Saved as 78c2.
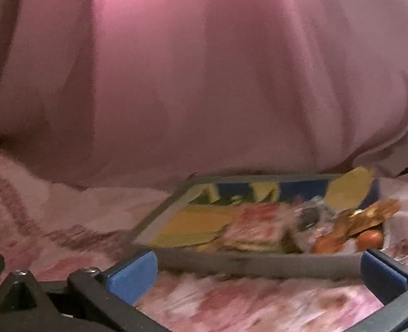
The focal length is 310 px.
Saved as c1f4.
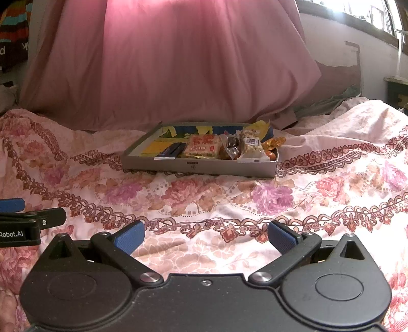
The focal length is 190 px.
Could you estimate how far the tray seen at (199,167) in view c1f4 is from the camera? Looks like 37.8 cm.
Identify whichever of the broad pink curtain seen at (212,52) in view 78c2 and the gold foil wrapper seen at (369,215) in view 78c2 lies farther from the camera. The broad pink curtain is farther.
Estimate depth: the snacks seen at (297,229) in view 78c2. Approximately 35.8 cm.
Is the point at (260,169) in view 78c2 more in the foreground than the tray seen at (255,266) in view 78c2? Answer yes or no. No.
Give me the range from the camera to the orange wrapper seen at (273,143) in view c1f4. 40.6 cm from the camera.
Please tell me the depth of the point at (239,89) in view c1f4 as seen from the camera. Roughly 57.4 cm.
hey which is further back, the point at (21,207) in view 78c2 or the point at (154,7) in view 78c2 The point at (154,7) in view 78c2 lies farther out.
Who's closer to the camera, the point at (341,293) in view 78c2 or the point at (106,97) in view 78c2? The nearer one is the point at (341,293) in view 78c2.
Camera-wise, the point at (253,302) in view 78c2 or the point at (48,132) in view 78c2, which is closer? Should be the point at (253,302) in view 78c2.
